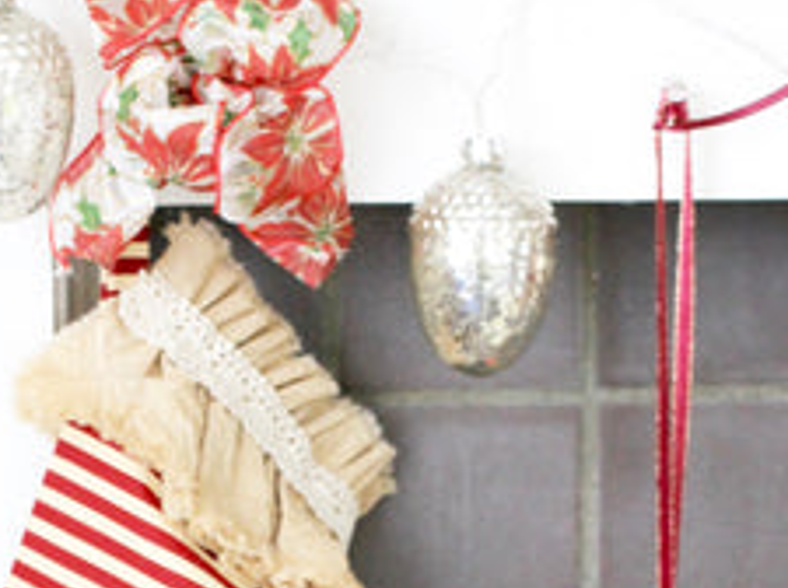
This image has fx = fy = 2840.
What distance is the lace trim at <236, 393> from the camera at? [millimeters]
about 1120 millimeters

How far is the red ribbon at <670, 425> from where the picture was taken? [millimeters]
about 1185 millimeters

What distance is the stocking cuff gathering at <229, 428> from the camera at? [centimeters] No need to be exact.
about 112 centimeters

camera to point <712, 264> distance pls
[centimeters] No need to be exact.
about 120 centimeters

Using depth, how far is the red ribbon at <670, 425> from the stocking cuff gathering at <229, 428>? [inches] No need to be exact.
about 8 inches

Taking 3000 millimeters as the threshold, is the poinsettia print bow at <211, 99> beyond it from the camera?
no

